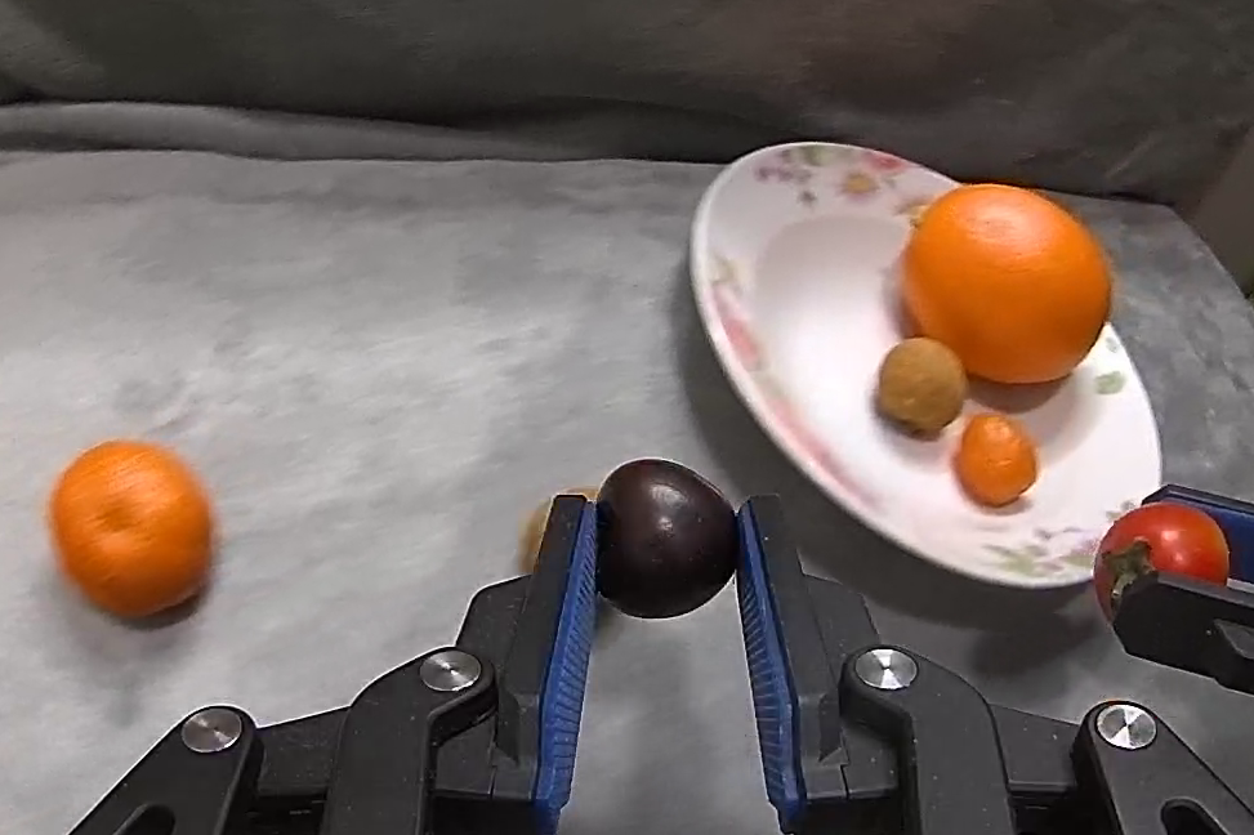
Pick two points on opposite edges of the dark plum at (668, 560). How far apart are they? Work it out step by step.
Physical size ≈ 2.5 cm
Endpoints: (668, 461), (668, 617)
Size in the image = 617 − 461 = 156 px
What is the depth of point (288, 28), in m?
0.21
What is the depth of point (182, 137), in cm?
22.3
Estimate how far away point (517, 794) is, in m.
0.07
